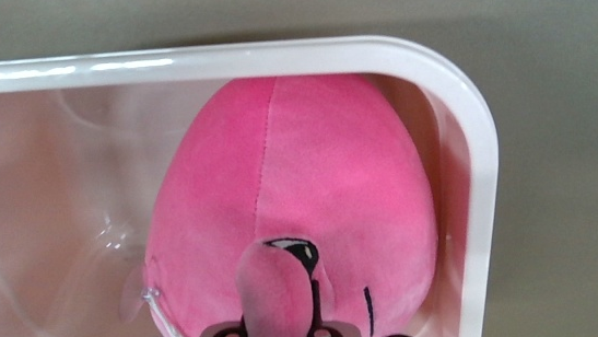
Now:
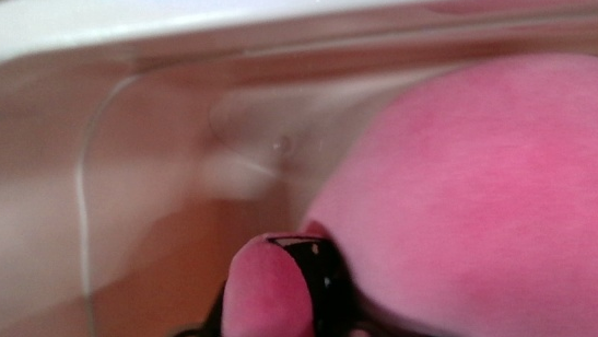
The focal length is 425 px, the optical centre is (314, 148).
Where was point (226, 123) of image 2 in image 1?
[60, 92]
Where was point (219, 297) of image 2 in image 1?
on the gripper
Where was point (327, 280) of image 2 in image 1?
moved
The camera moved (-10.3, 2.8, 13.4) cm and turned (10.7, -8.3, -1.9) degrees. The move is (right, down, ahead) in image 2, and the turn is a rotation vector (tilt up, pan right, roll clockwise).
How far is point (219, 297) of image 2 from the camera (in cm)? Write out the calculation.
In image 1: it moves with the camera, so can't triangulate
Estimated depth ≈ 12.9 cm
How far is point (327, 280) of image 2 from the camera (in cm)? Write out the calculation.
In image 1: it moved, so can't triangulate
Estimated depth ≈ 12.8 cm
